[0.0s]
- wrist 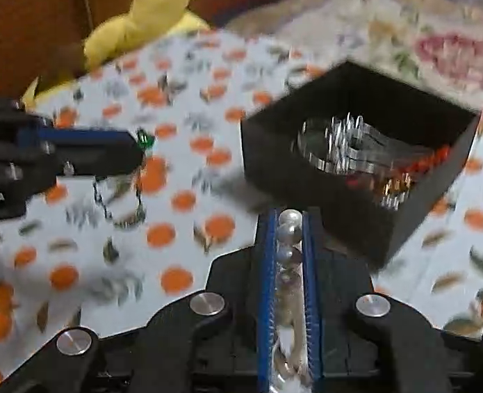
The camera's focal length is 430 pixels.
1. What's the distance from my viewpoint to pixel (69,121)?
411 millimetres
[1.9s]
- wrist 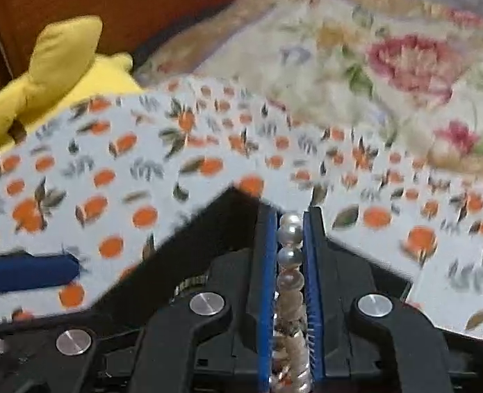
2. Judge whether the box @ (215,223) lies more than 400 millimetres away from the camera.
no
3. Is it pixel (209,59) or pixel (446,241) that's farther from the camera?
pixel (209,59)
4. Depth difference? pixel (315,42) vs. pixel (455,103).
208 millimetres
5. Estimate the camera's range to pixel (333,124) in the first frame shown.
339 millimetres
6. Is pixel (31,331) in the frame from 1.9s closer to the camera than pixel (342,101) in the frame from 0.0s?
yes
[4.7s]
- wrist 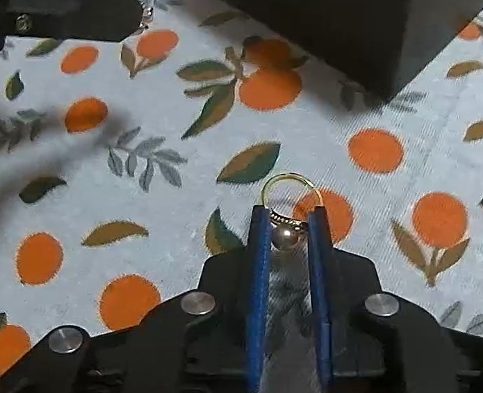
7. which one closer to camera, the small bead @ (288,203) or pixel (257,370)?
pixel (257,370)
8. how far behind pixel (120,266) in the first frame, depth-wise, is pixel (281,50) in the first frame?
197 millimetres
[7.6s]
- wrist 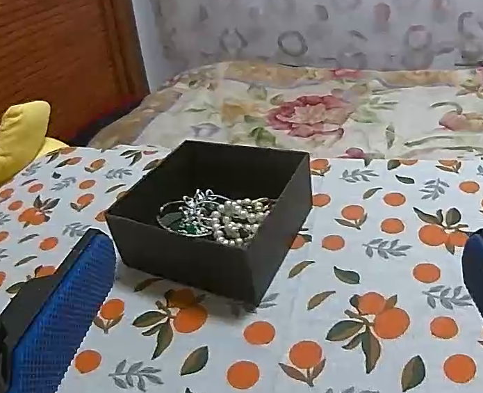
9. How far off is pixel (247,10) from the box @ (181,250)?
2079 millimetres
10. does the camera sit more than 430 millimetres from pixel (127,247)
no
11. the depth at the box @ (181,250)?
306 millimetres
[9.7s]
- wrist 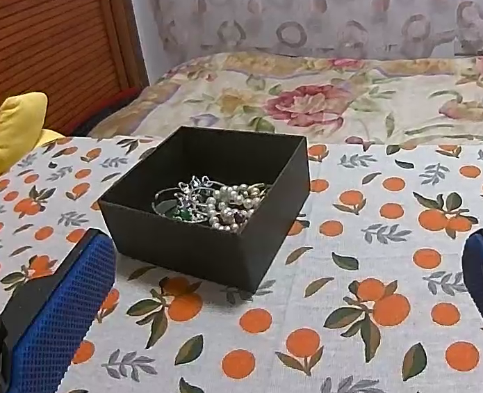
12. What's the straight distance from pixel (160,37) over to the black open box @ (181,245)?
2318 millimetres
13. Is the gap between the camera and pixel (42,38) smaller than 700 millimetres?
no
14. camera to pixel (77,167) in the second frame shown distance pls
390 millimetres
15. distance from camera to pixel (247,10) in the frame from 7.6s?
2119 millimetres
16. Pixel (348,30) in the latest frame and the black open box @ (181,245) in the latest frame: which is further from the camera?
pixel (348,30) in the latest frame
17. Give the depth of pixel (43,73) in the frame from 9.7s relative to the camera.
1088 millimetres
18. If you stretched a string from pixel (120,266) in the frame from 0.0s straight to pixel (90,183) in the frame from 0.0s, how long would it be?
93 millimetres
